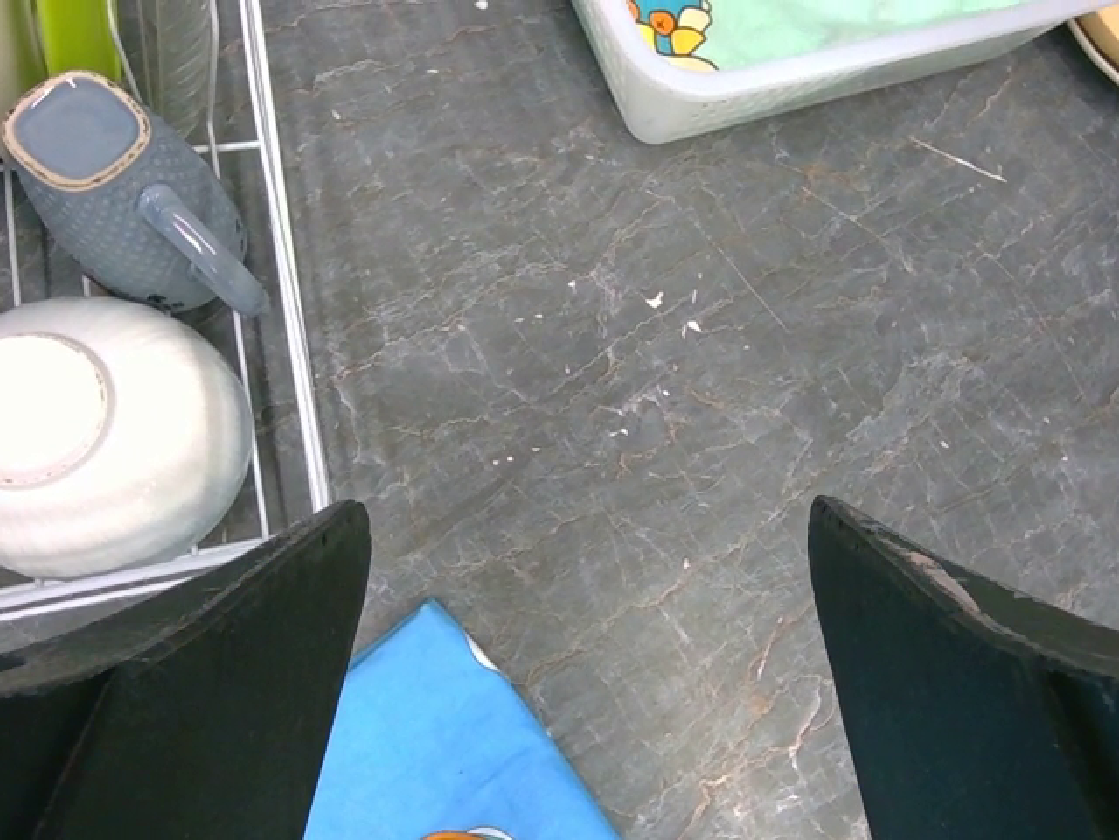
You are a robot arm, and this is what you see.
To reach the grey mug, the folded blue cloth at [427, 737] would have to move horizontally in the image, toward the left.
Taking the white bowl at [79, 440] as reference, the dish rack at [289, 315] appears on the right side in the photo.
In this shot, the vertical image direction of the grey mug with respect to the folded blue cloth at [427, 737] is up.
